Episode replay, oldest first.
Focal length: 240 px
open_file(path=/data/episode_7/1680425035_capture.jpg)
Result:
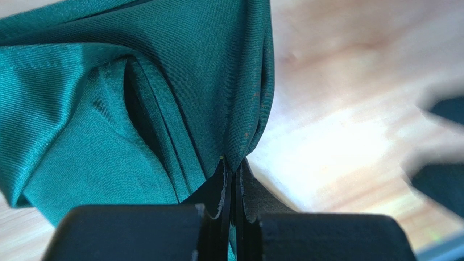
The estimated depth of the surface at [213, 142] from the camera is 0.145 metres.
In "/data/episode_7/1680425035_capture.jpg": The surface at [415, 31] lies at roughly 0.148 metres from the camera.
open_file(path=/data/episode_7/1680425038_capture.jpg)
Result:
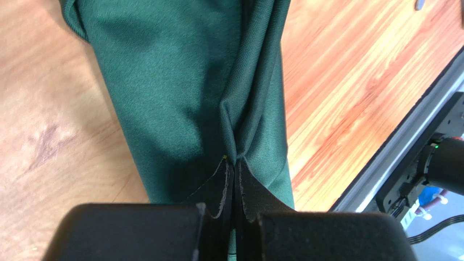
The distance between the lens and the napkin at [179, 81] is 0.130 metres.
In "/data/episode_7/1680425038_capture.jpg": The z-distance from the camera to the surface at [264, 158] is 0.160 metres.
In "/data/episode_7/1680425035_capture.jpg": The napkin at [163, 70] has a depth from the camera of 0.123 metres.
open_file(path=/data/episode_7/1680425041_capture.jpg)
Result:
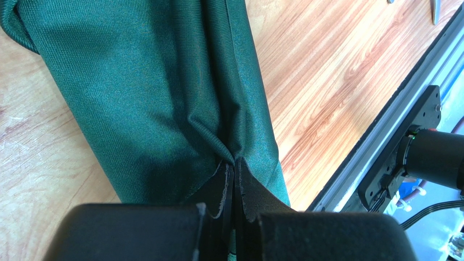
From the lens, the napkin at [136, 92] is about 0.121 metres away.
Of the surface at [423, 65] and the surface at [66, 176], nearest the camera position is the surface at [66, 176].
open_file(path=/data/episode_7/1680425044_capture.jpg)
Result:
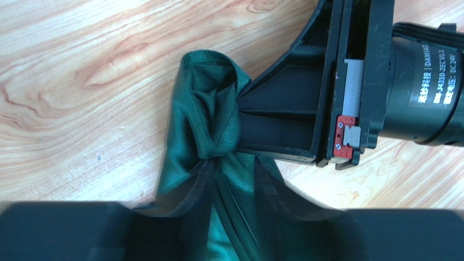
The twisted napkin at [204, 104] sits 0.153 metres from the camera.
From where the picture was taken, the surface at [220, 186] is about 0.169 metres away.
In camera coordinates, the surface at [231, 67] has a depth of 0.161 metres.
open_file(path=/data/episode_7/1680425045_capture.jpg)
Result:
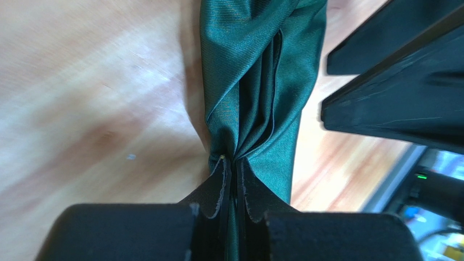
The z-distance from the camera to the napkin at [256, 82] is 0.140 metres.
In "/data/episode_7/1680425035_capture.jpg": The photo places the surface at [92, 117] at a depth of 0.121 metres.
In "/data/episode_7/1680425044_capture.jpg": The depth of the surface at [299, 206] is 0.074 metres.
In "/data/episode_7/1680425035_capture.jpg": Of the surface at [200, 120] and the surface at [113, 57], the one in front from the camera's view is the surface at [113, 57].
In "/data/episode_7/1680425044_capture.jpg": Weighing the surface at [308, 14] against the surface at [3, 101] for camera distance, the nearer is the surface at [3, 101].
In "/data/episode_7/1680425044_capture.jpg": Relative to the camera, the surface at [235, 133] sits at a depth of 0.144 metres.
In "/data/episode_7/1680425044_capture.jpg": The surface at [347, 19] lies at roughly 0.124 metres from the camera.
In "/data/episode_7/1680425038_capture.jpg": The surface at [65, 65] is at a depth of 0.103 metres.
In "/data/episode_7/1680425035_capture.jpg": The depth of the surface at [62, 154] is 0.126 metres.
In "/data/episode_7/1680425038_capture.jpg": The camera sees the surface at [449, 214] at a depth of 0.412 metres.
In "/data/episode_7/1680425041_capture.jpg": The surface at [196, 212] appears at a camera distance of 0.033 metres.
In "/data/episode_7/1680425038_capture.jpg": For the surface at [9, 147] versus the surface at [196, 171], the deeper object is the surface at [196, 171].
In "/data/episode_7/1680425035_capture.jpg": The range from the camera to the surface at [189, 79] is 0.128 metres.
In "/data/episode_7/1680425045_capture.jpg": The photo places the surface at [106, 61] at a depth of 0.103 metres.
